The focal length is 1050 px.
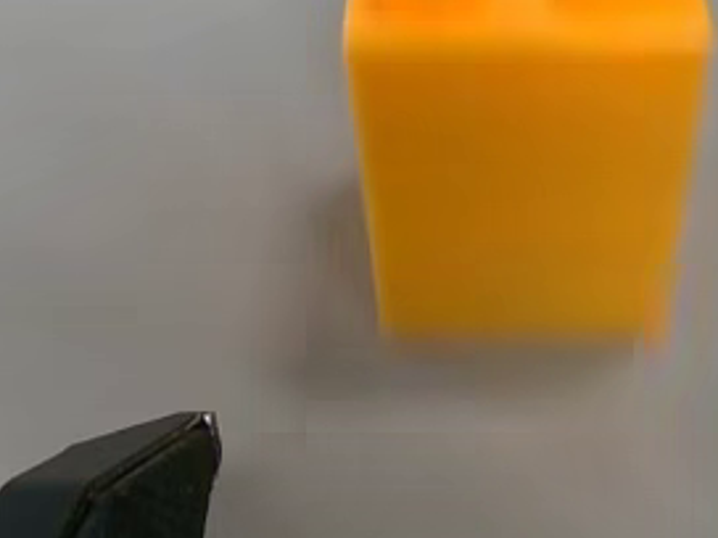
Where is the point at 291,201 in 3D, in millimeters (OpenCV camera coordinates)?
(-8, -8, 136)

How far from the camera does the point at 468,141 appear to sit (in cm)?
9.7

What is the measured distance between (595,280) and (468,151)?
0.020m

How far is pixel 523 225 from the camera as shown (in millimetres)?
102

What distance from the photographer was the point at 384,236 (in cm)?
10.5

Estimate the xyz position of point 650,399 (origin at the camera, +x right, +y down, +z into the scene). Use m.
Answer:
(0.031, 0.014, 0.108)

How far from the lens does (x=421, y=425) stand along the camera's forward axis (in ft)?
0.354

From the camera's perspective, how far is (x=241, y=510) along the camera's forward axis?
0.103m

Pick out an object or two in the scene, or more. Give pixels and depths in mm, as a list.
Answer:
- yellow-orange cube (529,125): 95 mm

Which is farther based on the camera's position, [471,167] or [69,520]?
[471,167]

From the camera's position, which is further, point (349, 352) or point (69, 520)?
point (349, 352)

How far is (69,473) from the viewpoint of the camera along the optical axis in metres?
0.078

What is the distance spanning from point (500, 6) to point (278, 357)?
46 mm

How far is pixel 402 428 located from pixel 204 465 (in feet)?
0.069

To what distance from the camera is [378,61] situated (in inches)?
3.65

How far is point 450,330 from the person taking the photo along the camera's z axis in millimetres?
114

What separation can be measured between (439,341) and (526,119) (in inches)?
1.19
